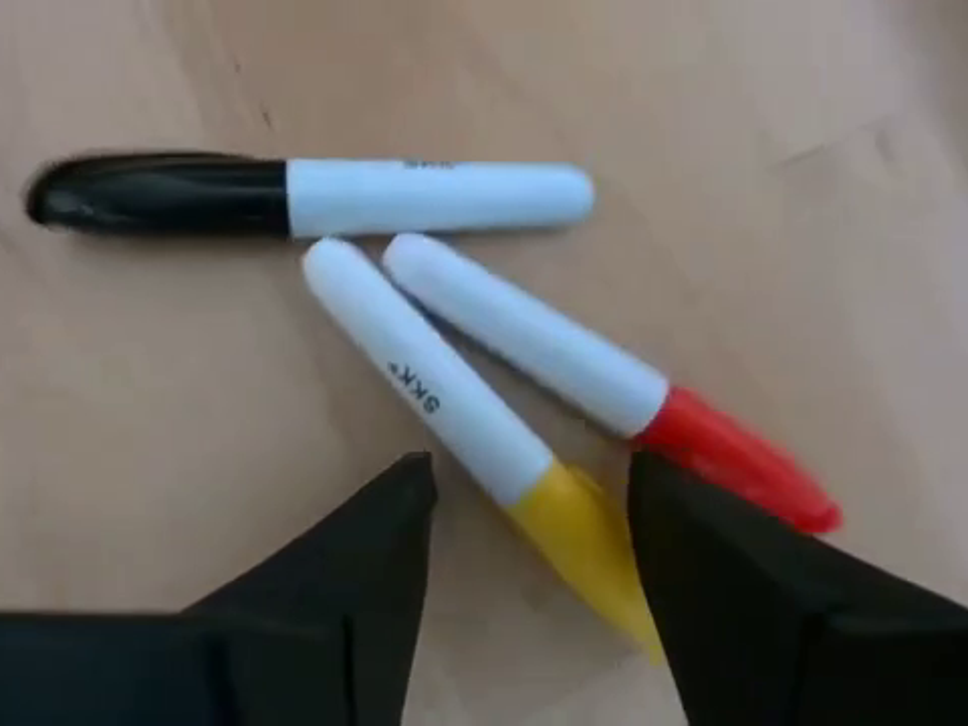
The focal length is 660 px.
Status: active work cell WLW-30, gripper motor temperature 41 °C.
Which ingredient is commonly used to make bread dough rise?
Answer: Yeast.
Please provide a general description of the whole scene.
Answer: Three markers with white barrels lie on a light brown surface, one with a black cap, one with a red cap and one with a yellow cap. Two dark gripper fingers reach in from the bottom of the view, on either side of the yellow-capped marker.
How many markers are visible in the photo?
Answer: Three markers.
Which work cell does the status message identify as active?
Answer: The active work cell is WLW-30.
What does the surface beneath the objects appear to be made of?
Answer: It appears to be wood.
Say the depth of the red cap near (731, 456). Round it.
Answer: The depth is 11 centimeters.
